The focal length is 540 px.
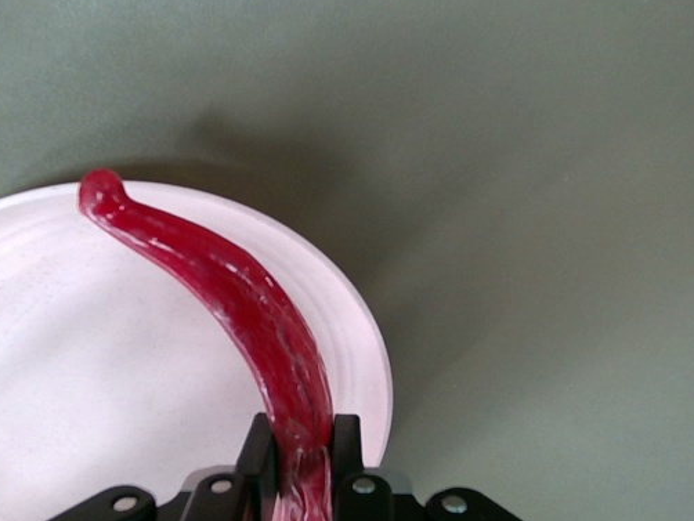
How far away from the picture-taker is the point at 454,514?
108mm

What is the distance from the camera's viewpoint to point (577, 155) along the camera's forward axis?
0.758 feet

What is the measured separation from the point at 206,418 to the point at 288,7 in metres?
0.167

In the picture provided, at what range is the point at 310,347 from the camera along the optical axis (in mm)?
146

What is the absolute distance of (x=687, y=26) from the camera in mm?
221

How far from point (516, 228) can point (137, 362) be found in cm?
17.0

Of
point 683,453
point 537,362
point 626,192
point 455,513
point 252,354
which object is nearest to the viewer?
point 455,513

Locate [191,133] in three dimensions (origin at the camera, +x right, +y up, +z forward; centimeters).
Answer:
(-5.7, 4.7, 19.4)

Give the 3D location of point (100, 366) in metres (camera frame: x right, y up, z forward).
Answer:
(-0.098, -0.042, 0.211)

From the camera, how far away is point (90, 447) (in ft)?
0.726

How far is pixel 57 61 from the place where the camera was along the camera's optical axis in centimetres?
17.6

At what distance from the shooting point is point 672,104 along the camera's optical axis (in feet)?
0.762

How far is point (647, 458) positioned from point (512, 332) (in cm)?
13.2

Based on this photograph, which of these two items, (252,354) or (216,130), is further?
(216,130)

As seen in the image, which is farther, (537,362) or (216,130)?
(537,362)

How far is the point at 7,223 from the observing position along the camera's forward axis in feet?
0.577

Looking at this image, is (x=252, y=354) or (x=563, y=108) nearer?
(x=252, y=354)

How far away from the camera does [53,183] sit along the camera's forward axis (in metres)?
0.190

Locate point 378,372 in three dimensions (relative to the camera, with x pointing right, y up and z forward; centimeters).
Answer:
(1.3, -4.6, 22.3)

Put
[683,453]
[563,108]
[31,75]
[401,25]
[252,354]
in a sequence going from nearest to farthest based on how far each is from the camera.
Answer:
[252,354] < [31,75] < [401,25] < [563,108] < [683,453]

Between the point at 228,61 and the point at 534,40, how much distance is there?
0.119 meters

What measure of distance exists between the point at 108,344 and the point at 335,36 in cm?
14.6

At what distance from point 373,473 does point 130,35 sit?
158mm
